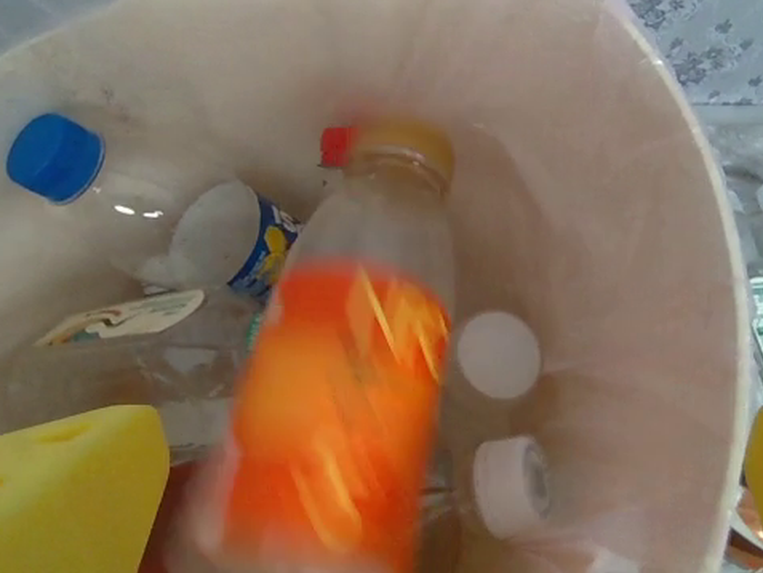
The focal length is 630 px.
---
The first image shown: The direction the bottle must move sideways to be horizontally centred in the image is right.
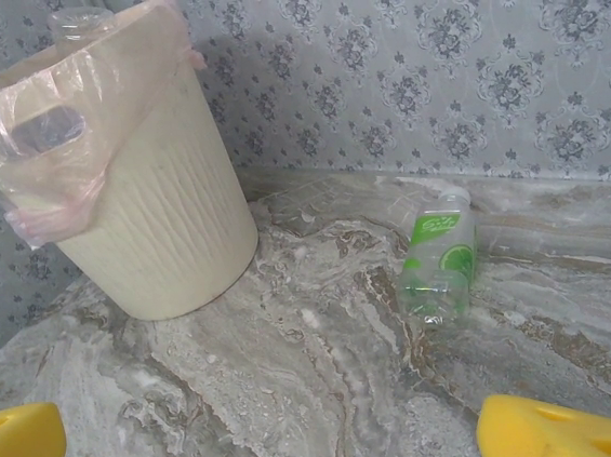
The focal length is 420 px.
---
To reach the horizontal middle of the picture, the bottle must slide left.
